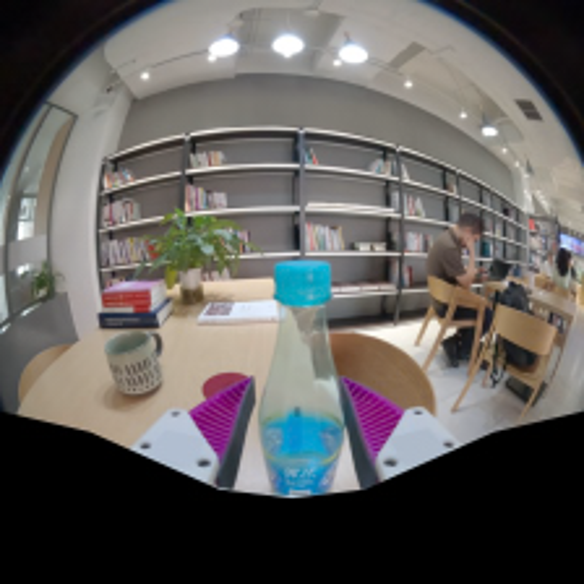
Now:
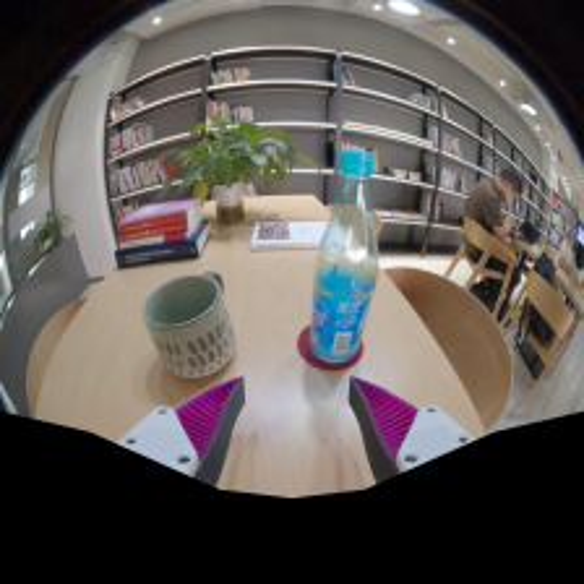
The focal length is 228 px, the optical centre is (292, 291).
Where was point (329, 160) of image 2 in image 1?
[296, 242]
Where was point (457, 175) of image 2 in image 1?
[423, 236]
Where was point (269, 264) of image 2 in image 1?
[207, 334]
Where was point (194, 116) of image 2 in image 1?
[175, 198]
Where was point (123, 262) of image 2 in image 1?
[104, 323]
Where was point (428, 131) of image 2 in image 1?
[391, 197]
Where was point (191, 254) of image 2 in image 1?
[153, 324]
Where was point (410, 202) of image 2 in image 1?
[379, 273]
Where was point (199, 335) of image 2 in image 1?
[132, 362]
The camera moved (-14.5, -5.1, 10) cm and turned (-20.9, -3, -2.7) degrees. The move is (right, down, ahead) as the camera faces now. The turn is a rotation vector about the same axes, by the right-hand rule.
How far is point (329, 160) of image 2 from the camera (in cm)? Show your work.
Match in image 1: (296, 242)
Lens distortion: too large to triangulate
Estimated depth ≈ 181.3 cm
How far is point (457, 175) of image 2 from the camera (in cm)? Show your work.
Match in image 1: (423, 236)
Lens distortion: too large to triangulate
Estimated depth ≈ 183.1 cm
